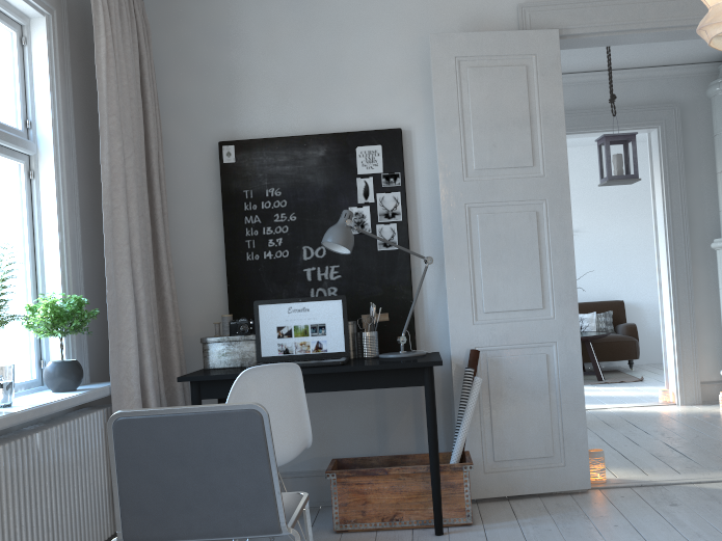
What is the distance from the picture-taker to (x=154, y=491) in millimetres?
2427

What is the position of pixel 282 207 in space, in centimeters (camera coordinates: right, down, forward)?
(-41, -33, 475)

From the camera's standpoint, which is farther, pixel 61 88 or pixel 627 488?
pixel 627 488

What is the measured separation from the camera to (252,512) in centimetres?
243

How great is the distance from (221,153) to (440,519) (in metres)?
2.15

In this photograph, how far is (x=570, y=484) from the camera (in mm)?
4581

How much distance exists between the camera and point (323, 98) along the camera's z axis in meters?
4.81

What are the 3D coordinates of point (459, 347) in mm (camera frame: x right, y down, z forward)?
(490, 381, 4556)

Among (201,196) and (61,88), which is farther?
(201,196)

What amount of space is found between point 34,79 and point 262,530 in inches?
96.1

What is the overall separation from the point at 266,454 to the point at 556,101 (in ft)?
9.52

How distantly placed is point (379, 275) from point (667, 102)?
13.6 feet

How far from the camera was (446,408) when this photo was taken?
4.72 metres

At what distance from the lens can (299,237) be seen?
15.5 feet

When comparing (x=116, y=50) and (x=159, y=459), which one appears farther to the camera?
(x=116, y=50)

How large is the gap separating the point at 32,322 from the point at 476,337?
81.6 inches

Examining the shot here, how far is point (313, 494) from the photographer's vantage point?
4.73 meters

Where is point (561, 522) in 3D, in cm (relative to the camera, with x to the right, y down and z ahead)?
(89, 112, 405)

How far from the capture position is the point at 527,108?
183 inches

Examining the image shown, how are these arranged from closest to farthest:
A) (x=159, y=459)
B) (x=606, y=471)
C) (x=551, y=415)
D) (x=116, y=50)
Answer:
1. (x=159, y=459)
2. (x=116, y=50)
3. (x=551, y=415)
4. (x=606, y=471)

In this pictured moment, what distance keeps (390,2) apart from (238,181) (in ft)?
4.00

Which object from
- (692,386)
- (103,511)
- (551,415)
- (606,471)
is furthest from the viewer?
(692,386)

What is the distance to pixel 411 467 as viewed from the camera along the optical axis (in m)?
4.11
